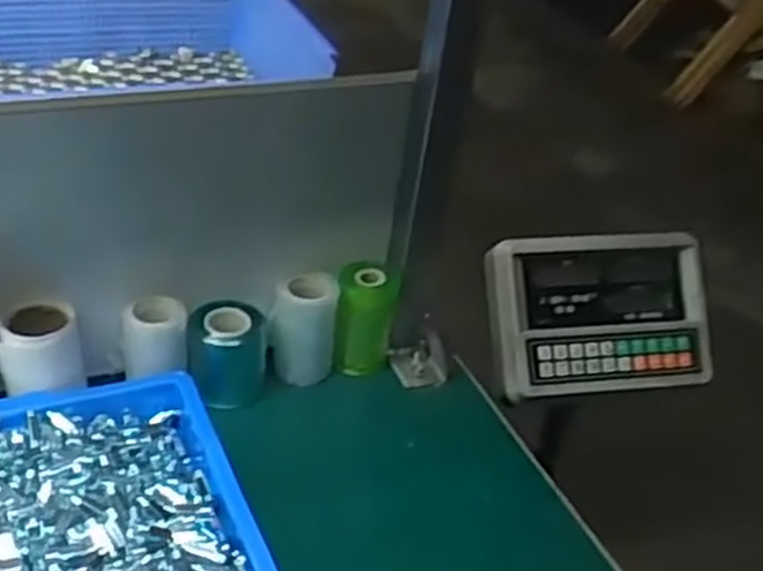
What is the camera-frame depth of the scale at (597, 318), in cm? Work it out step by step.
Edges: (489, 318), (708, 318)
Real size parallel to the image plane ≈ 23.9 cm
Size in the image = 708 - 489 = 219 px
Focal length ≈ 930 px
Distance = focal length * real size / size in the image = 930 * 23.9 / 219 = 101.5 cm
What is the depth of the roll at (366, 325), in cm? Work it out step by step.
Edges: (368, 261), (361, 376)
Real size parallel to the image plane ≈ 9.4 cm
Size in the image = sqrt((368 - 361)^2 + (376 - 261)^2) = 115 px
Distance = focal length * real size / size in the image = 930 * 9.4 / 115 = 76.0 cm
